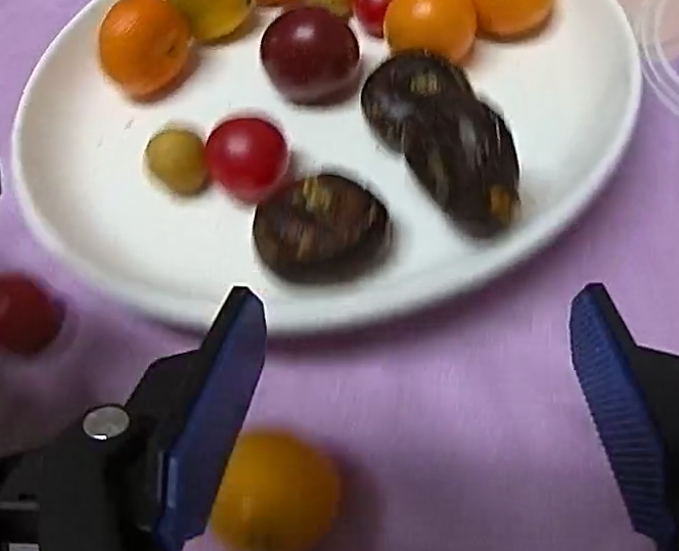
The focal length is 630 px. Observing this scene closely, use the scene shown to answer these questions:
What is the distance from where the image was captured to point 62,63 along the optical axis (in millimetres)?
263

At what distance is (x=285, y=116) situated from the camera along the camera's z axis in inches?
9.95

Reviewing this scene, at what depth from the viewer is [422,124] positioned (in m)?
0.19

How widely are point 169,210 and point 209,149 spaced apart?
31 millimetres

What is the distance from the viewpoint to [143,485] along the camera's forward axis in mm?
79

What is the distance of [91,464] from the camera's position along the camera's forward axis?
7.8 centimetres

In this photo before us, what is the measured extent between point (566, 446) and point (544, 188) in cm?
8.7

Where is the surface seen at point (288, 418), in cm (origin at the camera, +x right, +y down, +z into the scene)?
(-1.6, 4.4, 19.0)

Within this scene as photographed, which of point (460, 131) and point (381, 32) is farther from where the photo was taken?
point (381, 32)

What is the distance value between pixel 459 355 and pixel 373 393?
0.03m

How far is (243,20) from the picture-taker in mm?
294

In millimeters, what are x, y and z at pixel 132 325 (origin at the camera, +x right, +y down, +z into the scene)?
(-73, 20, 214)

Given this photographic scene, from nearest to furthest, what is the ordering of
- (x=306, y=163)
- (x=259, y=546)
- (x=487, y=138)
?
(x=259, y=546) < (x=487, y=138) < (x=306, y=163)

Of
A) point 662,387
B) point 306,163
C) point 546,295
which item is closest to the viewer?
point 662,387

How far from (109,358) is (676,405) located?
17.9cm

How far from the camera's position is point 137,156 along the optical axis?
0.25 metres

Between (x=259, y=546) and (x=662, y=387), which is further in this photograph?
(x=259, y=546)

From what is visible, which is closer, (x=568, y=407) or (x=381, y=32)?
(x=568, y=407)

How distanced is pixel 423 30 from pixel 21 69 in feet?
0.75

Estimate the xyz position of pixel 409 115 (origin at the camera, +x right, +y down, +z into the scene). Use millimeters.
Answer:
(24, -56, 215)

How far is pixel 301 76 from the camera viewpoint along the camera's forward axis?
0.768ft

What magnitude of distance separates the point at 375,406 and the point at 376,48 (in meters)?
0.16

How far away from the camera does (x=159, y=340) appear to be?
0.21 m
